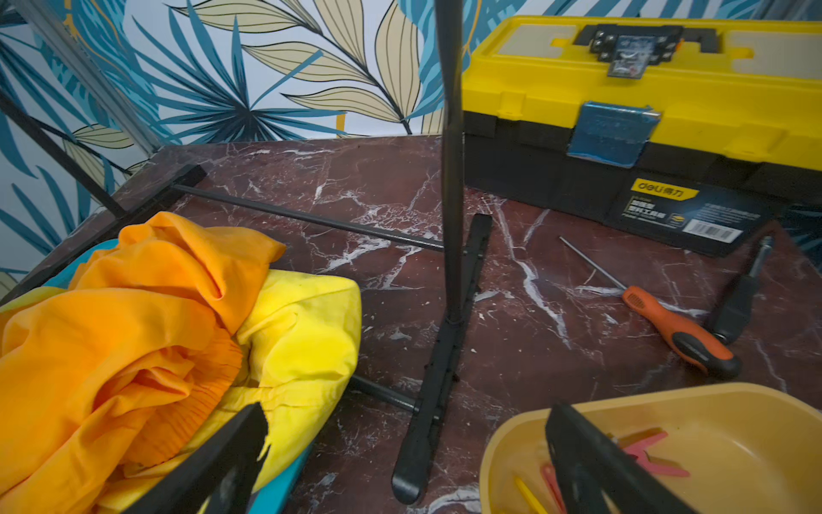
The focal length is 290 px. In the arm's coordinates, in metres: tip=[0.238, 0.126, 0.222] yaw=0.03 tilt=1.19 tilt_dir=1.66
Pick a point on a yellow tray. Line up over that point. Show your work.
Yellow tray: at (743, 437)
Where the gripper would land: (436, 486)
Offset right in the picture ≈ 0.251 m
Offset up in the picture ≈ 0.029 m
Picture right, in the arm's axes = (cos(yaw), sin(yaw)) = (cos(0.03), sin(0.03)) = (1.000, 0.030)
Picture up, in the arm's axes = (-sin(yaw), cos(yaw)) = (-0.030, 1.000)
Move = offset right × picture right + offset up × picture up = 0.251 × (1.000, 0.030) + 0.029 × (-0.030, 1.000) = (0.250, 0.037) m
New position = tip + move = (0.238, 0.126) + (0.250, 0.037) = (0.488, 0.163) m
Length of the move = √(0.250² + 0.037²) = 0.253 m
Lined up before the move (within 0.02 m)? 0.253 ≥ 0.02, so no
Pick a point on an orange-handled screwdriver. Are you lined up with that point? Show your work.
Orange-handled screwdriver: at (689, 339)
Where the gripper would land: (436, 486)
Offset right in the picture ≈ 0.245 m
Offset up in the picture ≈ 0.102 m
Picture right, in the arm's axes = (cos(yaw), sin(yaw)) = (cos(0.03), sin(0.03)) = (1.000, 0.030)
Picture up, in the arm's axes = (-sin(yaw), cos(yaw)) = (-0.030, 1.000)
Move = offset right × picture right + offset up × picture up = 0.245 × (1.000, 0.030) + 0.102 × (-0.030, 1.000) = (0.242, 0.109) m
New position = tip + move = (0.238, 0.126) + (0.242, 0.109) = (0.480, 0.235) m
Length of the move = √(0.242² + 0.109²) = 0.265 m
Lined up (within 0.02 m)? 0.265 ≥ 0.02, so no
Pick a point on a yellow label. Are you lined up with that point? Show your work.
Yellow label: at (672, 191)
Where the gripper would land: (436, 486)
Offset right in the picture ≈ 0.275 m
Offset up in the picture ≈ 0.234 m
Picture right, in the arm's axes = (cos(yaw), sin(yaw)) = (cos(0.03), sin(0.03)) = (1.000, 0.030)
Picture up, in the arm's axes = (-sin(yaw), cos(yaw)) = (-0.030, 1.000)
Move = offset right × picture right + offset up × picture up = 0.275 × (1.000, 0.030) + 0.234 × (-0.030, 1.000) = (0.268, 0.242) m
New position = tip + move = (0.238, 0.126) + (0.268, 0.242) = (0.506, 0.368) m
Length of the move = √(0.268² + 0.242²) = 0.361 m
Lined up (within 0.02 m)? 0.361 ≥ 0.02, so no
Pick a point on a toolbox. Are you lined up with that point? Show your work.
Toolbox: at (649, 127)
Where the gripper would land: (436, 486)
Offset right in the picture ≈ 0.224 m
Offset up in the picture ≈ 0.243 m
Picture right, in the arm's axes = (cos(yaw), sin(yaw)) = (cos(0.03), sin(0.03)) = (1.000, 0.030)
Picture up, in the arm's axes = (-sin(yaw), cos(yaw)) = (-0.030, 1.000)
Move = offset right × picture right + offset up × picture up = 0.224 × (1.000, 0.030) + 0.243 × (-0.030, 1.000) = (0.217, 0.250) m
New position = tip + move = (0.238, 0.126) + (0.217, 0.250) = (0.455, 0.376) m
Length of the move = √(0.217² + 0.250²) = 0.331 m
Lined up (within 0.02 m)? 0.331 ≥ 0.02, so no
